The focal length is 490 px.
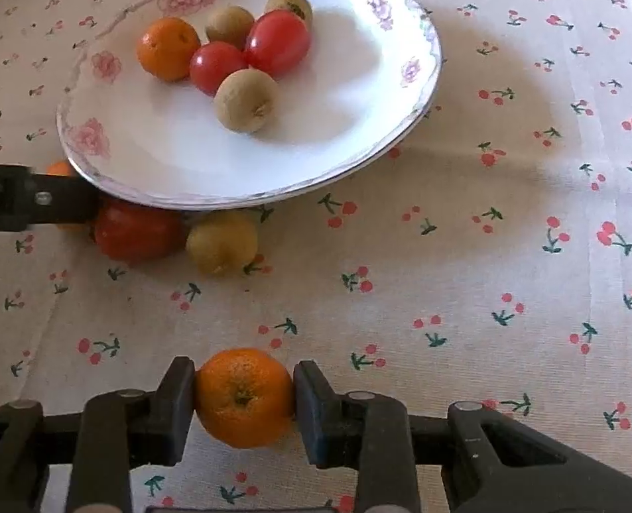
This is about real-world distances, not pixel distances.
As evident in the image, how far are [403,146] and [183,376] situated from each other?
0.482 feet

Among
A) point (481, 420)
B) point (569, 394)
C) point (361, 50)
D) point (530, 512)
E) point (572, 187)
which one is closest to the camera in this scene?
point (530, 512)

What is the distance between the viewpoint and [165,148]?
223 mm

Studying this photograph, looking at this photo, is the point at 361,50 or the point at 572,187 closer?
the point at 572,187

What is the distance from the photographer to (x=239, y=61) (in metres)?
0.22

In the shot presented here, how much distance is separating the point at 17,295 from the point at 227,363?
131 millimetres

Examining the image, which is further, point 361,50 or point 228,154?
point 361,50

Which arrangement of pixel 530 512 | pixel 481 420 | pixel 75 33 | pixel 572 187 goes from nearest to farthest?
pixel 530 512
pixel 481 420
pixel 572 187
pixel 75 33

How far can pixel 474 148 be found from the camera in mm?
216

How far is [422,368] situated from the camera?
174 mm

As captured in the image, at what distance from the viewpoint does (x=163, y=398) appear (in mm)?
105

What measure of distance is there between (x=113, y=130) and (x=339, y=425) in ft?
0.62

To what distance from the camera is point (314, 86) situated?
0.770 feet

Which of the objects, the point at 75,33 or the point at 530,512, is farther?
the point at 75,33

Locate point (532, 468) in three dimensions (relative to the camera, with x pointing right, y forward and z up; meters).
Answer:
(0.035, 0.067, -0.033)

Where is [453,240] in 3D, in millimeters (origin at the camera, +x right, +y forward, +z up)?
(56, 196, 7)

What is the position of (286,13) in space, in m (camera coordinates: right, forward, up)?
(-0.011, 0.225, 0.120)

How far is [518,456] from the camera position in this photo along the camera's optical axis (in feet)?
0.26

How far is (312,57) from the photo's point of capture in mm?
244

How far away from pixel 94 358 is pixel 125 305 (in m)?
0.03

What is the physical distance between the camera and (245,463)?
16.2 cm

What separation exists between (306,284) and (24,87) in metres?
0.23

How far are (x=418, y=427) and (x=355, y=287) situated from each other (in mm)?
100
